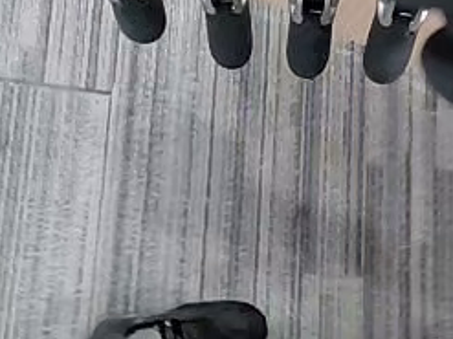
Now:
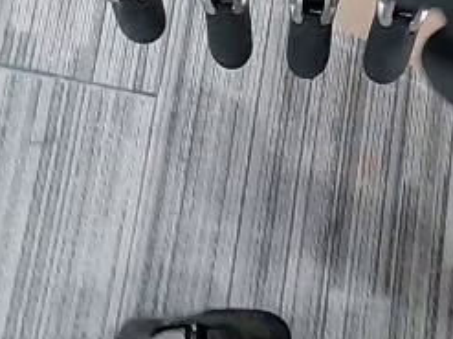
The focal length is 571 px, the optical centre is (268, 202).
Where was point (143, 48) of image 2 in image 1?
[96, 46]
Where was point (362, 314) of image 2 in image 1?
[336, 296]
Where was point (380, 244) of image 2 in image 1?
[348, 225]
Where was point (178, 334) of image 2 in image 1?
[153, 331]
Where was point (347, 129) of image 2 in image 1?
[306, 113]
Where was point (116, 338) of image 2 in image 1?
out of view
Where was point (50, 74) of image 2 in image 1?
out of view
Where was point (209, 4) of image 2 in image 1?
on the gripper
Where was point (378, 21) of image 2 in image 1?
on the gripper
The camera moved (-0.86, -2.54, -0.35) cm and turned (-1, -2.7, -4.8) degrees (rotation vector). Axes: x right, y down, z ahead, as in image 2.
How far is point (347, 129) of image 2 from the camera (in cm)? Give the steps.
In image 1: (306, 113)
Lens distortion: small
Without the rotation = (306, 113) rotated by (1, 2.7, 4.8) degrees = (341, 107)
Disparity in y = 107 - 129 = -22 px
Pixels from centre = 107 - 202 = -95 px
Depth = (focal length × move down - pixels from centre × move ahead) / disparity = (571 × (-2.54) - (-95) × (-0.35)) / (-22) = (-1450.34 - 33.25) / (-22) = -1483.59 / (-22) = 67.4 cm
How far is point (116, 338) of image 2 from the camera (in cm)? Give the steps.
In image 1: out of view, so can't triangulate
Depth by eye ≈ 60.3 cm
